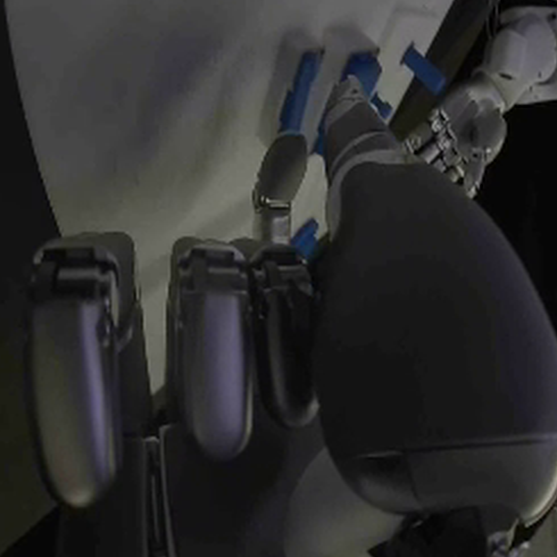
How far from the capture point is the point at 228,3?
0.098 metres

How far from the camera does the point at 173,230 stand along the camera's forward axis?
0.179 meters

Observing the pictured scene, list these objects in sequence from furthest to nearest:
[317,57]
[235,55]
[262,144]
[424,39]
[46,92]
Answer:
1. [424,39]
2. [262,144]
3. [317,57]
4. [235,55]
5. [46,92]

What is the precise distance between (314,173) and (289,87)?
139 millimetres

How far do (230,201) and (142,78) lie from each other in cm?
11.2

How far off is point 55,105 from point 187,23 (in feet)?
0.170

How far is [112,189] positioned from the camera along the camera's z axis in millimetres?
121

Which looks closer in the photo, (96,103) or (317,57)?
(96,103)

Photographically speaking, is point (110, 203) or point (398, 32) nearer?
point (110, 203)

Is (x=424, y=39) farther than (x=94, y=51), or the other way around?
(x=424, y=39)

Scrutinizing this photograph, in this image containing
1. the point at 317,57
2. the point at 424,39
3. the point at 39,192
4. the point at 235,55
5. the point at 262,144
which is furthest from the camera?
the point at 424,39

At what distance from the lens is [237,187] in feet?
0.661

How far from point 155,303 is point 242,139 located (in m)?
0.110

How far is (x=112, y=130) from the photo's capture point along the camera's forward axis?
0.332ft

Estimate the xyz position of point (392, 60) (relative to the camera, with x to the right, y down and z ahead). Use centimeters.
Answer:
(10.6, -16.4, 24.3)

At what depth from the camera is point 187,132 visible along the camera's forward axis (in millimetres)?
132

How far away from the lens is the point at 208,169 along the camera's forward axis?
0.164m

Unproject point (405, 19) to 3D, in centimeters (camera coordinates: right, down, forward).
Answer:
(10.8, -17.7, 20.7)

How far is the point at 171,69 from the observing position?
10.2 centimetres

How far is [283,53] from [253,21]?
0.102 feet

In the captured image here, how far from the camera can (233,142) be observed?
165 millimetres

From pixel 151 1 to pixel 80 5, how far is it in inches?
0.93

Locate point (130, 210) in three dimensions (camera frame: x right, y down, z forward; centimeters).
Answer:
(-7.2, -2.4, 13.8)
